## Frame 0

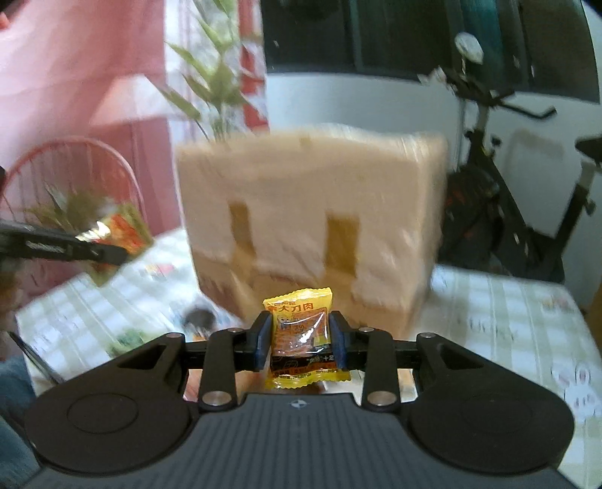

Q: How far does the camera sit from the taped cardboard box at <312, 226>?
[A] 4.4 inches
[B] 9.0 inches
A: B
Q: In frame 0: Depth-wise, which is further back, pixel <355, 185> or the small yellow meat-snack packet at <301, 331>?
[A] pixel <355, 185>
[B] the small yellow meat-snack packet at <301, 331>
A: A
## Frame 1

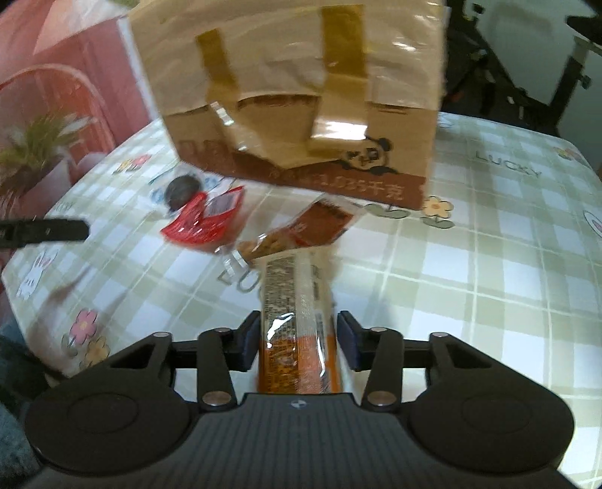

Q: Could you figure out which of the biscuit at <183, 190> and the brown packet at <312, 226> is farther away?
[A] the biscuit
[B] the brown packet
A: A
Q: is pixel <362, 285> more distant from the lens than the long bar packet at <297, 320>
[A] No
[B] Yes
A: B
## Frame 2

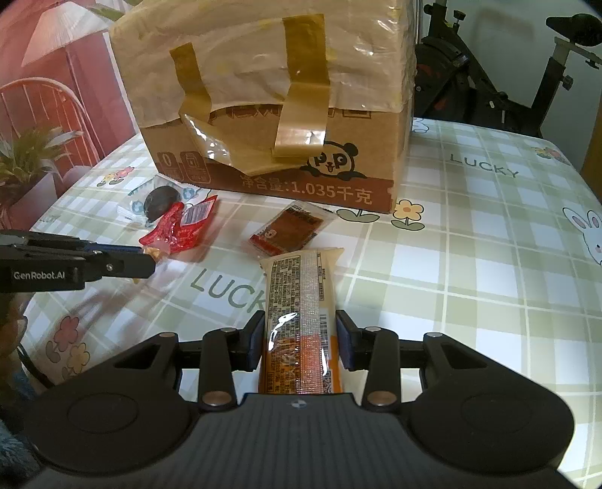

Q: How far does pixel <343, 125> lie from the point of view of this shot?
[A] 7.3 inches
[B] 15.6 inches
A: A
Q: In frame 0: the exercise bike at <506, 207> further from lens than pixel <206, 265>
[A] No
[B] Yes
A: B
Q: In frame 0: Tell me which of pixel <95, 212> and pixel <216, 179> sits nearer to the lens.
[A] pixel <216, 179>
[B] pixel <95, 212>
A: A
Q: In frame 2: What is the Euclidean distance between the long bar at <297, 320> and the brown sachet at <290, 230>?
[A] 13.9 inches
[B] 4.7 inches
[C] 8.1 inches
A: B
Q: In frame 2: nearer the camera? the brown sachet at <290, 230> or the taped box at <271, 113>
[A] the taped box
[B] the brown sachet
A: A
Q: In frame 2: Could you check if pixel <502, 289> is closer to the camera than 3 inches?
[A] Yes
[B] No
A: B
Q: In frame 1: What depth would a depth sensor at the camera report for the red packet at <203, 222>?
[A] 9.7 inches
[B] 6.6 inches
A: A
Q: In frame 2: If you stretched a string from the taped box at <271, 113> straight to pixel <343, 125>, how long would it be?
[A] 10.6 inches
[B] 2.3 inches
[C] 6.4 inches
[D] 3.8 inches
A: B
